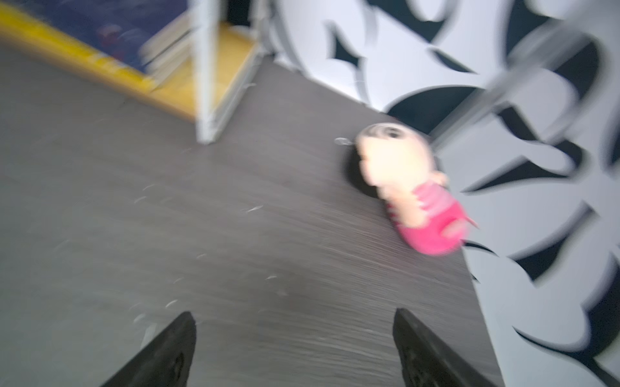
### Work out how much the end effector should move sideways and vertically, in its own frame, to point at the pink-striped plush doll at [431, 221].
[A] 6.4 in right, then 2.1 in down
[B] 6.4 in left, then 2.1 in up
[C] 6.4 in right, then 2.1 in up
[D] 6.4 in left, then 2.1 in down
[A] 6.4 in right, then 2.1 in down

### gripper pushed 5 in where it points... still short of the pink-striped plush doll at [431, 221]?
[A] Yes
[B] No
[A] Yes

